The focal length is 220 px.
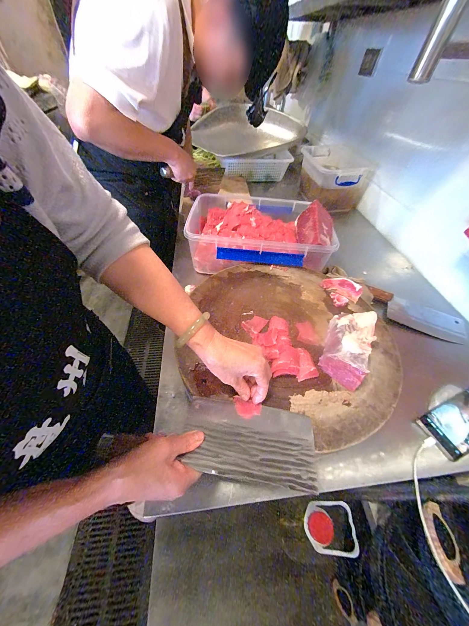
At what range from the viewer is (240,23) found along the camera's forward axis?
50.4cm

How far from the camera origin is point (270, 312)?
1.598 ft

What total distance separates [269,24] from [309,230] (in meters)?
0.46

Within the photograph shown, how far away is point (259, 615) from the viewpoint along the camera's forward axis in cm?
79.3

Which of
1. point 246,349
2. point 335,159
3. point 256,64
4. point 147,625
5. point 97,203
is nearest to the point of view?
point 97,203

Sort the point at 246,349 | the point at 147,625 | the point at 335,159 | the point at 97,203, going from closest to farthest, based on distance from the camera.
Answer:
the point at 97,203 < the point at 246,349 < the point at 147,625 < the point at 335,159

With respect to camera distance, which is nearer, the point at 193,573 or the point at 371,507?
the point at 371,507

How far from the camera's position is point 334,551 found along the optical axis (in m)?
0.59

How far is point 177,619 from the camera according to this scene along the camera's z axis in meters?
0.74

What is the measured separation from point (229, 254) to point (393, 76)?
93.8cm

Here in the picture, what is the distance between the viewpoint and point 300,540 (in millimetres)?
863

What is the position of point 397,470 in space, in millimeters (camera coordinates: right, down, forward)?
(278, 269, 374)

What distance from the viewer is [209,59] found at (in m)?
0.57

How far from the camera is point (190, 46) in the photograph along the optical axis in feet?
1.74

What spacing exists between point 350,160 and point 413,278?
2.205 ft

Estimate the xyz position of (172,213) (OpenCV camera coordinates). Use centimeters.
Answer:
(-22.7, -36.1, 80.0)

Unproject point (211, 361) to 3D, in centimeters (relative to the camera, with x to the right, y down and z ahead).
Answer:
(-3.1, 6.6, 29.8)

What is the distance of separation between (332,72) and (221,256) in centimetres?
127.1

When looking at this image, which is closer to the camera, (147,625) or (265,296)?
(265,296)

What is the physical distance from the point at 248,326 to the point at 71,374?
0.31 m

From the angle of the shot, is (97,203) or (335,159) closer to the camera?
(97,203)

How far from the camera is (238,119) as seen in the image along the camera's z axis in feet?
3.84

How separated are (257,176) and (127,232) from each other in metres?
1.11
